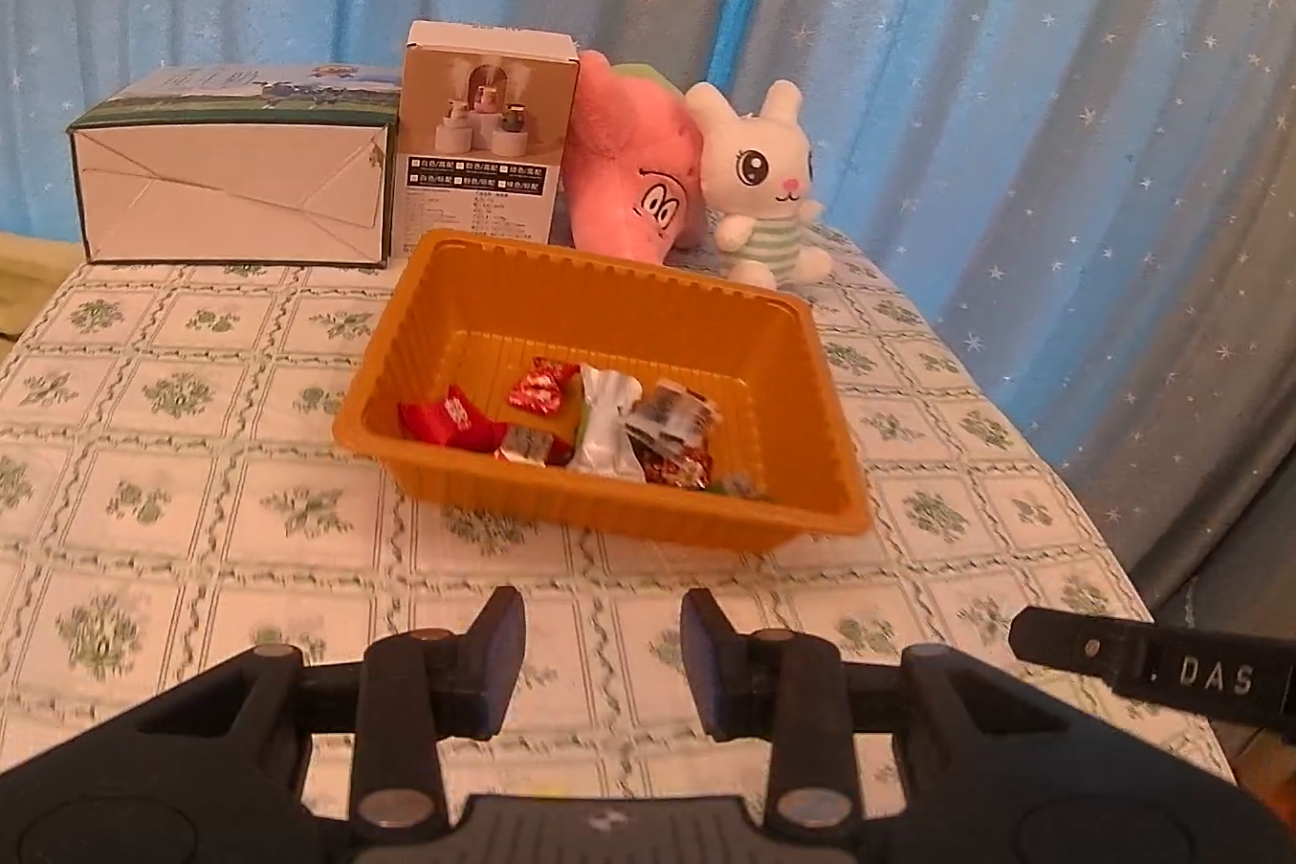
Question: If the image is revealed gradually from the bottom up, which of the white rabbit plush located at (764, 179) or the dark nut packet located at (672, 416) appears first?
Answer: the dark nut packet

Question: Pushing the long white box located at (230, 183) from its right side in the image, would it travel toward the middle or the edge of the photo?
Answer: the edge

